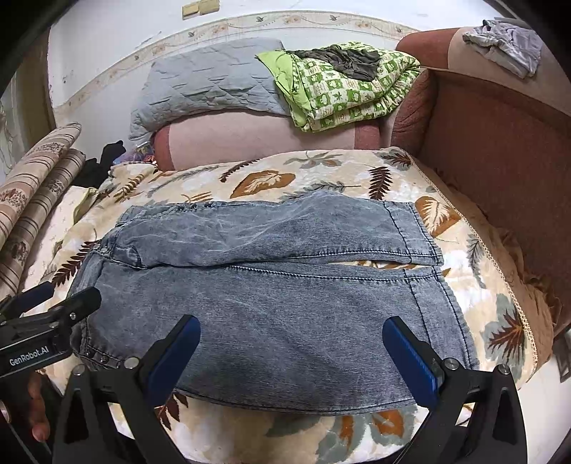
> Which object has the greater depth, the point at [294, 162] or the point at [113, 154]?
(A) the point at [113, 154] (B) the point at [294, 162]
(A) the point at [113, 154]
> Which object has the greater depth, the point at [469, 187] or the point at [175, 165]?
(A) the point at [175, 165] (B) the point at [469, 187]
(A) the point at [175, 165]
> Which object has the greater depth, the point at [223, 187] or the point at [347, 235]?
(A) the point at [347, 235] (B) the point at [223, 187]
(B) the point at [223, 187]
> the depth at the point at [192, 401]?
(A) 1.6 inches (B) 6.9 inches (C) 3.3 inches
(B) 6.9 inches
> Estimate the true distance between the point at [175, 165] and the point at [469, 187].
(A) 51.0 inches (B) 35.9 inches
(B) 35.9 inches
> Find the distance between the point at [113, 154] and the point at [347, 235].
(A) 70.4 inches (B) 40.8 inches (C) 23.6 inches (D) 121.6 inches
(B) 40.8 inches
